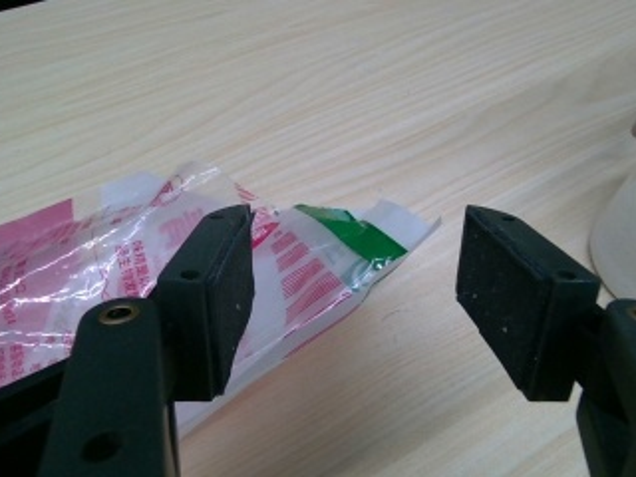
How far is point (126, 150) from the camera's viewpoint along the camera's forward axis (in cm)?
26.7

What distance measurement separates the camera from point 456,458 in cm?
15.7

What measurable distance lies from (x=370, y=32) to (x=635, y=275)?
0.835 feet

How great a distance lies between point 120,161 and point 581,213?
261 millimetres

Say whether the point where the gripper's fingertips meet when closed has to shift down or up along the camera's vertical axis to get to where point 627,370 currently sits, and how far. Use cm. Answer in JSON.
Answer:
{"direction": "down", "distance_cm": 1.7}

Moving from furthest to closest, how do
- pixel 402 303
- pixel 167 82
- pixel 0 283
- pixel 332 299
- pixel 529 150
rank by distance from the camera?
1. pixel 167 82
2. pixel 529 150
3. pixel 402 303
4. pixel 0 283
5. pixel 332 299

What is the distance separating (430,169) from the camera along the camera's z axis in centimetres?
24.3

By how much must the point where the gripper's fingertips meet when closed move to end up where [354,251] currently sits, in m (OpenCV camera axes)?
(0.000, 0.002, 0.034)

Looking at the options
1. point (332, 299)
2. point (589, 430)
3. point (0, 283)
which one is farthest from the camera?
point (0, 283)

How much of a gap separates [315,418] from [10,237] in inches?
6.02

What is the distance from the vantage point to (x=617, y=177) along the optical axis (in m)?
0.232

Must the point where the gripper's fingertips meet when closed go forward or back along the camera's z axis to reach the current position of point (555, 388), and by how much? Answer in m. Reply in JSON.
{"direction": "back", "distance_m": 0.031}

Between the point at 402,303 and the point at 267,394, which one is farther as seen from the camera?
the point at 402,303

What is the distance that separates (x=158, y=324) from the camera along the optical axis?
69 millimetres

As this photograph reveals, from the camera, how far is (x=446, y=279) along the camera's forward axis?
0.658 feet

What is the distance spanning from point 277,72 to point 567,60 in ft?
0.679

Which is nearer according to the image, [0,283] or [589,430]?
[589,430]

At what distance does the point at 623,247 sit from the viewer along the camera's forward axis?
0.179 m

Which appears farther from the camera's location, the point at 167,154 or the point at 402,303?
the point at 167,154

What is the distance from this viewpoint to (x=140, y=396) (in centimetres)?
5.6

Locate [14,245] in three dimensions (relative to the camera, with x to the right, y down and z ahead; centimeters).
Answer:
(-12.8, 0.3, 18.4)

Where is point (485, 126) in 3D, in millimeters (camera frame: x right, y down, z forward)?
(104, -69, 263)

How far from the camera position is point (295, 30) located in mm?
344

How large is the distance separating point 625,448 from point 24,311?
177 mm

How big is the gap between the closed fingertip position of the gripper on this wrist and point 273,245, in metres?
0.065

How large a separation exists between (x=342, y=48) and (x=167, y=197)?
0.206m

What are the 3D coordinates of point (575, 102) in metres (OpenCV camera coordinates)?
(0.166, -0.088, 0.272)
